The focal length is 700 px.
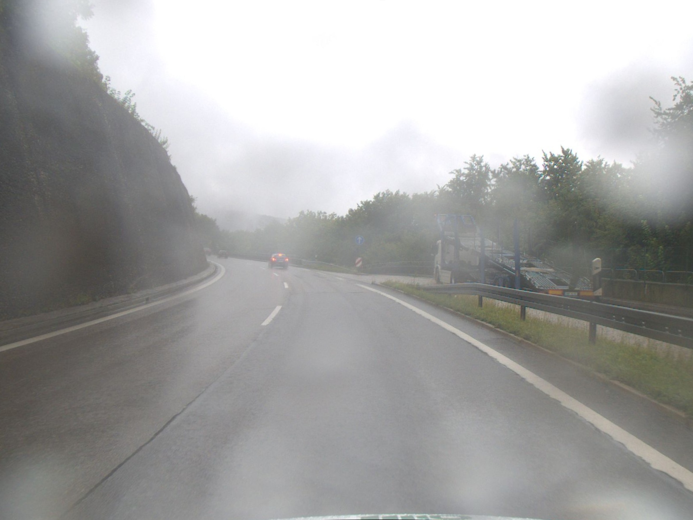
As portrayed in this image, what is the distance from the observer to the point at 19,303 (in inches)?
629

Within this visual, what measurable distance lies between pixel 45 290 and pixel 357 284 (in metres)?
42.7

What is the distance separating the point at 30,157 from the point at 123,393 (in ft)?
42.9

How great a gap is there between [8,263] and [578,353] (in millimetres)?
12596

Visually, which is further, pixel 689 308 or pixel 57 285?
pixel 689 308

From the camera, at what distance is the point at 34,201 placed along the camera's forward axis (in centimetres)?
1856

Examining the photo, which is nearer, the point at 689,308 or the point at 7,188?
the point at 7,188

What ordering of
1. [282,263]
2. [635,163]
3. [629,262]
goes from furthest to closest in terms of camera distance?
[282,263] > [635,163] > [629,262]

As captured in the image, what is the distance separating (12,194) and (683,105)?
42.0 metres

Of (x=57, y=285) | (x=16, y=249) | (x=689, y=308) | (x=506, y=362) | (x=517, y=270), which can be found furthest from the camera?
(x=517, y=270)

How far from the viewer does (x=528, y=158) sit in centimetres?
6697

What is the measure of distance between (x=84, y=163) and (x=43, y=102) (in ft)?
8.71

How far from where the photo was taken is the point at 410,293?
27675mm

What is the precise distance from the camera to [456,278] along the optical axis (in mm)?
38899

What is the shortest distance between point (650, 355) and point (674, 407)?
93.8 inches

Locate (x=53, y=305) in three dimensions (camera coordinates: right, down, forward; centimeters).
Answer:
(-729, 109, 1782)

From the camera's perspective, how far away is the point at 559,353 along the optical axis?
10.3 m

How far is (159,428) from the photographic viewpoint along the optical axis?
6.42 m

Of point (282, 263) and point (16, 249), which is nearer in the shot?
point (16, 249)

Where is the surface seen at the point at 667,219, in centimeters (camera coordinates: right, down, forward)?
(1451, -174, 3098)

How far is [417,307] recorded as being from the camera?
2088 cm

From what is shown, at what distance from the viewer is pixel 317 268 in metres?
71.5

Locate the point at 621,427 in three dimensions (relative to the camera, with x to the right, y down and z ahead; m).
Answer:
(2.45, 1.42, 6.12)
